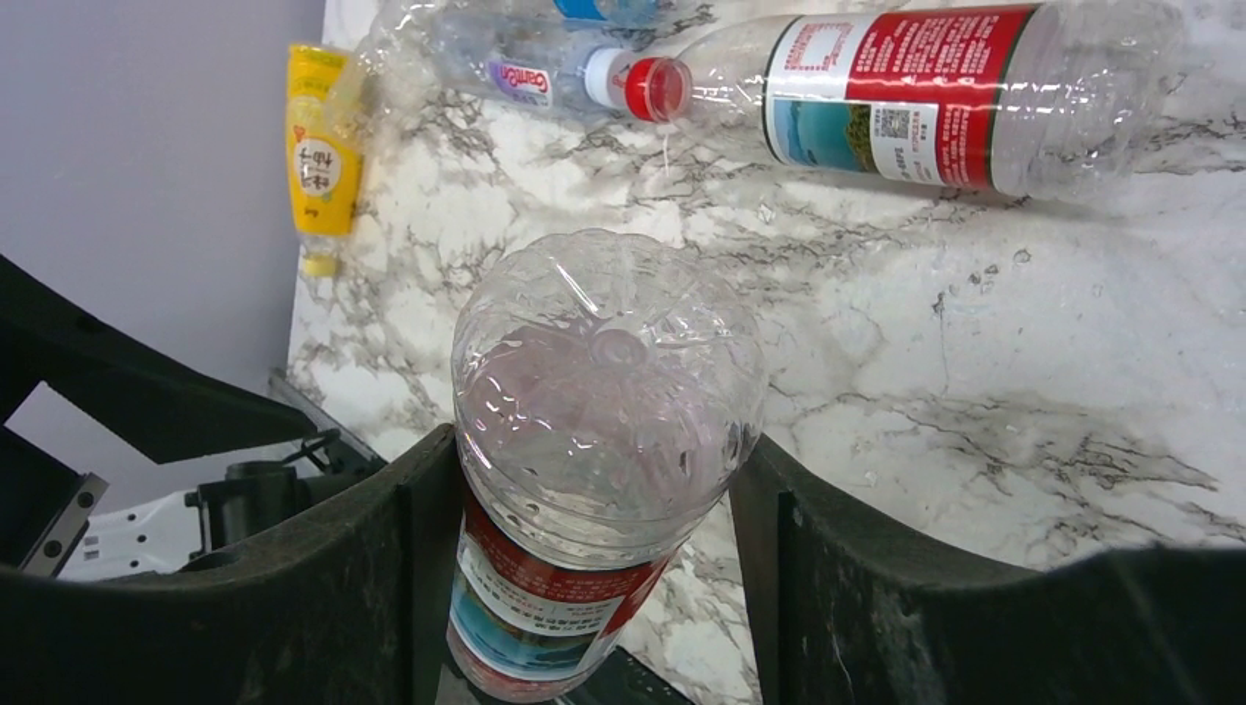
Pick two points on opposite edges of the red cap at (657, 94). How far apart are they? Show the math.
True size: about 3.1 cm
Edges: (657, 58), (657, 121)
Size in pixels = 121 - 58 = 63 px
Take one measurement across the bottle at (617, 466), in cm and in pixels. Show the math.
True size: about 5.1 cm
Edges: (461, 464), (735, 469)
Size in pixels = sqrt((735 - 461)^2 + (469 - 464)^2) = 274 px
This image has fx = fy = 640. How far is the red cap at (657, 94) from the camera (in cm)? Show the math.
Distance from the camera = focal length * true size / size in pixels = 640 * 3.1 / 63 = 31.5 cm
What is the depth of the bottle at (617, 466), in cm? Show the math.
Distance from the camera = focal length * true size / size in pixels = 640 * 5.1 / 274 = 11.9 cm
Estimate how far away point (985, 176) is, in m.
0.222
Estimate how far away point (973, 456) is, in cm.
26.5
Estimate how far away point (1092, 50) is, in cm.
18.9
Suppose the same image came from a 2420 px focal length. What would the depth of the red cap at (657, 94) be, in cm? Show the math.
Distance from the camera = focal length * true size / size in pixels = 2420 * 3.1 / 63 = 119.1 cm
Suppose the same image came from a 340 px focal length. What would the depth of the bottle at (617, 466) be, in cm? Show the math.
Distance from the camera = focal length * true size / size in pixels = 340 * 5.1 / 274 = 6.3 cm
